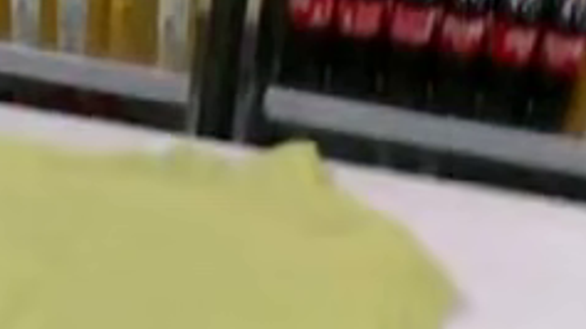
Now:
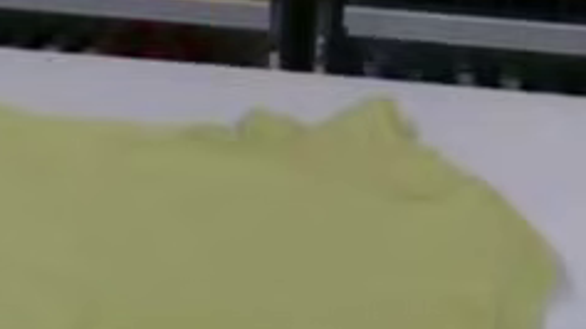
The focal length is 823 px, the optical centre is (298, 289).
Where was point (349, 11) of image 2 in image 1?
[272, 92]
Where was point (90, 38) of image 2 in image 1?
[10, 93]
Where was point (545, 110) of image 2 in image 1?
[460, 196]
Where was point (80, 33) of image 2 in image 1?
out of view
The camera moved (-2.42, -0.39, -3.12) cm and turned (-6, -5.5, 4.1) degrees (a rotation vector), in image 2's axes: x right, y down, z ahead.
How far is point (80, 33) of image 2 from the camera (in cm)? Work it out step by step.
Same point in image 1: out of view, so can't triangulate
Depth by eye ~ 143.5 cm
